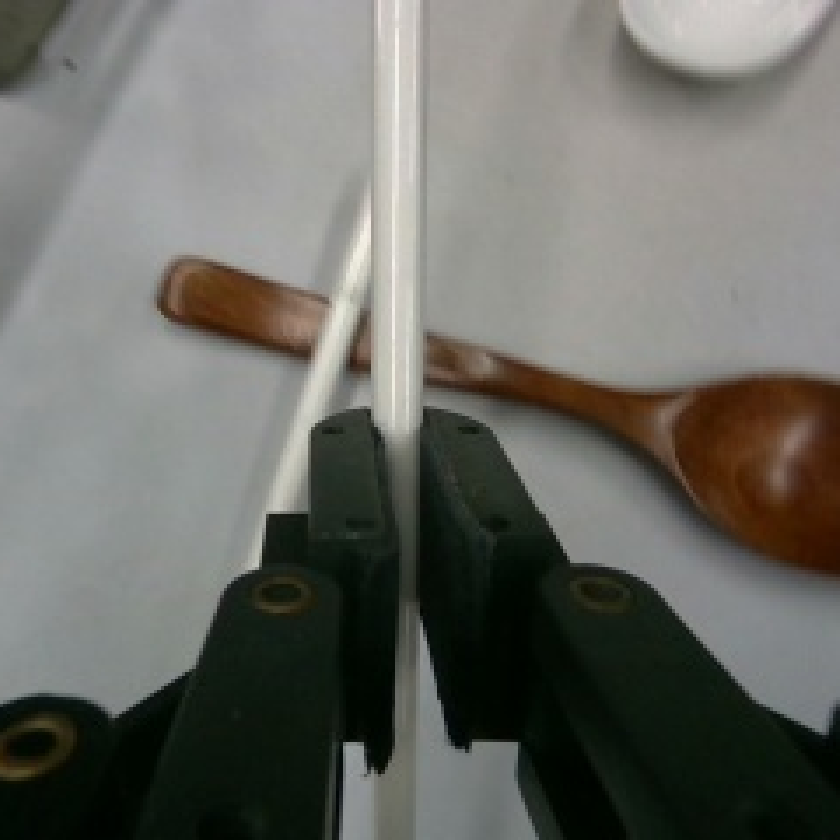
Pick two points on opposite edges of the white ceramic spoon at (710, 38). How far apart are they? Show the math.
Real size ≈ 4.2 cm
Opposite edges: (631, 38), (810, 38)
Apparent size = 810 - 631 = 179 px
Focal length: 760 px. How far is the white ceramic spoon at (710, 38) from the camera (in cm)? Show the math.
Depth = focal length · real size / apparent size = 760 · 4.2 / 179 = 17.8 cm
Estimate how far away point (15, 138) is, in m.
0.193
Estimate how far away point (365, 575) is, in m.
0.075
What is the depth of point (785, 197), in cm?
18.1
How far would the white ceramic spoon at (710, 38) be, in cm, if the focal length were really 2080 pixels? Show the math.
Depth = focal length · real size / apparent size = 2080 · 4.2 / 179 = 48.8 cm
